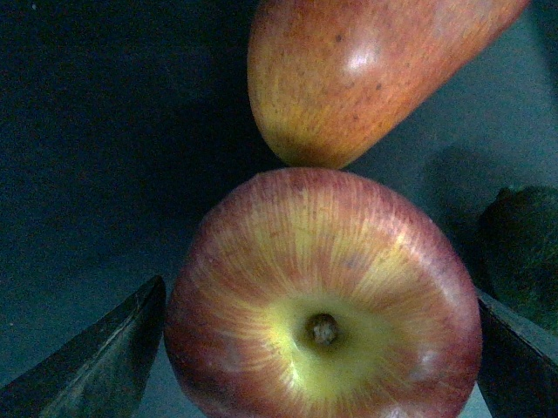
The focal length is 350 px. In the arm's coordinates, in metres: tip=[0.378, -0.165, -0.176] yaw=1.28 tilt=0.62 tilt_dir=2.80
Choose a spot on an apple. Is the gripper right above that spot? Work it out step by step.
Apple: at (323, 302)
Going straight down, the gripper lands at: (305, 290)
Offset right in the image ~ 0.001 m
Offset up in the image ~ 0.001 m
Image right, in the arm's axes = (cos(yaw), sin(yaw)) = (cos(1.28), sin(1.28)) = (0.287, 0.958)
Image up, in the arm's axes = (-sin(yaw), cos(yaw)) = (-0.958, 0.287)
Move = offset right * image right + offset up * image up = 0.001 * (0.287, 0.958) + 0.001 * (-0.958, 0.287) = (-0.001, 0.001) m
Goal = tip + move = (0.378, -0.165) + (-0.001, 0.001) = (0.377, -0.164) m
Distance to move = sqrt((-0.001)**2 + 0.001**2) = 0.001 m
Lined up (within 0.02 m)? 0.001 < 0.02, so yes
